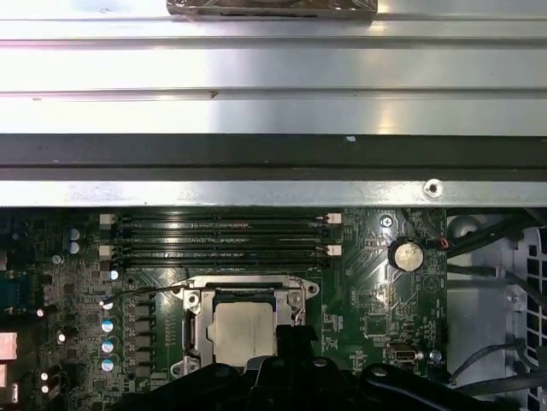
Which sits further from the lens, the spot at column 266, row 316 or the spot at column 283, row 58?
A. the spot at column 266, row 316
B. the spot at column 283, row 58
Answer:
B
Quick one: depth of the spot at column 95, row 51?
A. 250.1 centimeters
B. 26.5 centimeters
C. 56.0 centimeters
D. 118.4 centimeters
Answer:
B
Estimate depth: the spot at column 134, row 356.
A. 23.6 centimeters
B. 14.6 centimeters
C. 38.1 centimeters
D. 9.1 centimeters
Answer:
A
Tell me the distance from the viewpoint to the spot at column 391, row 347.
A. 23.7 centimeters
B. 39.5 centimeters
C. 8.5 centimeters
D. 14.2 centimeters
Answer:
A
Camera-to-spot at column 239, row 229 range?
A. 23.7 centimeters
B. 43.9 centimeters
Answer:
A
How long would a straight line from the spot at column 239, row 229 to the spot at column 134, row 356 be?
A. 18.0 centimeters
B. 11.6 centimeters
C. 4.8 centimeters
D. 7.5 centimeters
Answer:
B
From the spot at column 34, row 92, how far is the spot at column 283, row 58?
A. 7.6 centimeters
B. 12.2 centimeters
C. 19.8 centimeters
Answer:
C
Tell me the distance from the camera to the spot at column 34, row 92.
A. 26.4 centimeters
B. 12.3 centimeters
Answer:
A
